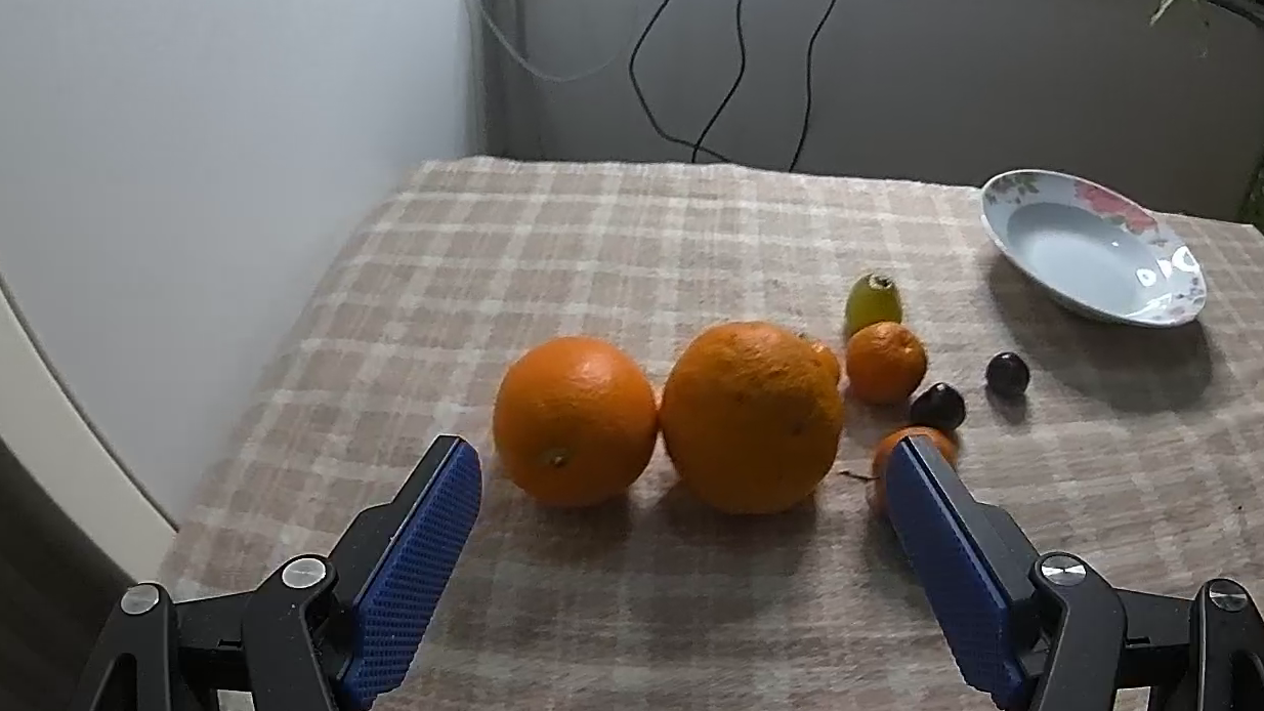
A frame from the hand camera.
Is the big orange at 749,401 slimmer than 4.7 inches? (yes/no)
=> Yes
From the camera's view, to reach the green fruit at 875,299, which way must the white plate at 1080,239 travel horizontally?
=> Left
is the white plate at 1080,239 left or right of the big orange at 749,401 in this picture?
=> Right
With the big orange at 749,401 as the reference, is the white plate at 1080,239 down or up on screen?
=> Up
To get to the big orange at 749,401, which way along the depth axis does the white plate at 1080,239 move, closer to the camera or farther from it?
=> Closer
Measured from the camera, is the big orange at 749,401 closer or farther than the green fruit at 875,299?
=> Closer
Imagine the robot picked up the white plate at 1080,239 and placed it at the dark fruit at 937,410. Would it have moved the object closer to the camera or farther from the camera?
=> Closer
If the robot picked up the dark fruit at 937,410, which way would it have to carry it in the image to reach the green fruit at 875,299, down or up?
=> Up
